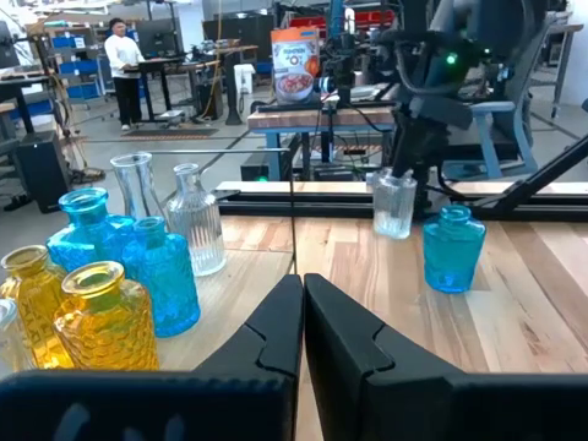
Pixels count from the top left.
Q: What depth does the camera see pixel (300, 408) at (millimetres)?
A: 347
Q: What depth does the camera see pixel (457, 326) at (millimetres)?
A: 437
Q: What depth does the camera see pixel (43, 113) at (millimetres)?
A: 4360
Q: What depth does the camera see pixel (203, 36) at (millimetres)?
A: 4749
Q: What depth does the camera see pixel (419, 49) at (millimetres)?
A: 444
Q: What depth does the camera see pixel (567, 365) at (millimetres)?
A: 379
